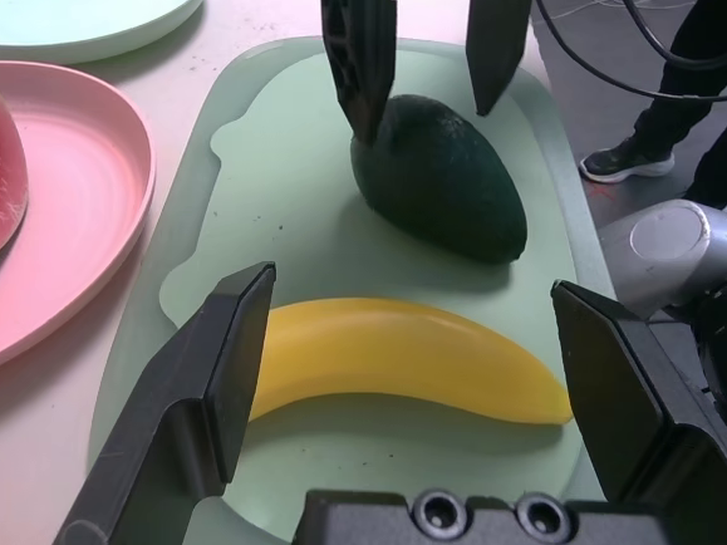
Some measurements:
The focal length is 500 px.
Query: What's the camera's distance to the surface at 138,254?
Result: roughly 8.6 inches
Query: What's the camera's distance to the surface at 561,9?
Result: roughly 68.9 inches
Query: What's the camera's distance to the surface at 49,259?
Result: roughly 8.4 inches
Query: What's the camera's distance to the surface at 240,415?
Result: roughly 3.9 inches
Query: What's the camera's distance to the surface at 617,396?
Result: roughly 3.6 inches
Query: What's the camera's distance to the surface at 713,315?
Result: roughly 13.9 inches
